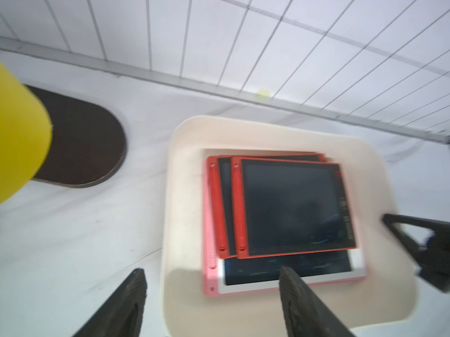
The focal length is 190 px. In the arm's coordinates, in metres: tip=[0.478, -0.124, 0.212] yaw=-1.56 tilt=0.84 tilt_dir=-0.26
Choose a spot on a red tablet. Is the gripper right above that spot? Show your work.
Red tablet: at (292, 216)
Going straight down, the gripper lands at: (169, 252)
Offset right in the picture ≈ 0.191 m
Offset up in the picture ≈ 0.048 m
Picture right, in the arm's axes = (cos(yaw), sin(yaw)) = (cos(-1.56), sin(-1.56)) = (0.011, -1.000)
Picture up, in the arm's axes = (-sin(yaw), cos(yaw)) = (1.000, 0.011)
Move = offset right × picture right + offset up × picture up = 0.191 × (0.011, -1.000) + 0.048 × (1.000, 0.011) = (0.050, -0.190) m
Target = tip + move = (0.478, -0.124) + (0.050, -0.190) = (0.528, -0.314) m
Length of the move = √(0.050² + (-0.190)²) = 0.196 m
Lined up (within 0.02 m)? 0.196 ≥ 0.02, so no
